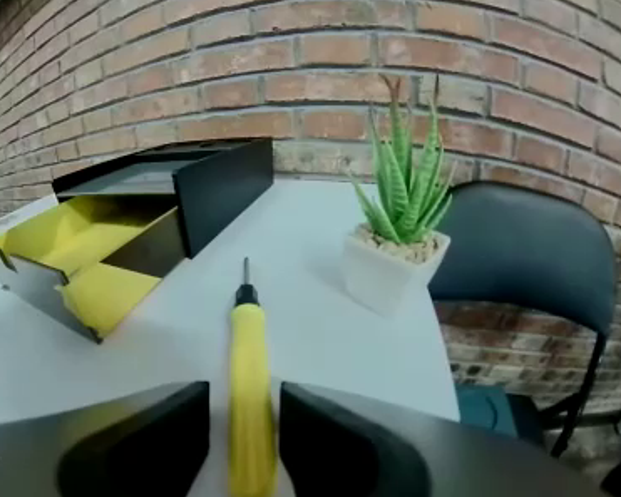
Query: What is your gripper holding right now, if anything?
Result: A yellow screwdriver-like tool
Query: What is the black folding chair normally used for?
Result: It is normally used for sitting on.
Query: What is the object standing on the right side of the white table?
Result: It is a spiky green succulent-like plant in a white pot.
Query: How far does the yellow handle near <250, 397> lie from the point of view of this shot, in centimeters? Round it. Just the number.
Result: 10
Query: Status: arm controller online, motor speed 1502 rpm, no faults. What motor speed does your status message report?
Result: 1502 rpm
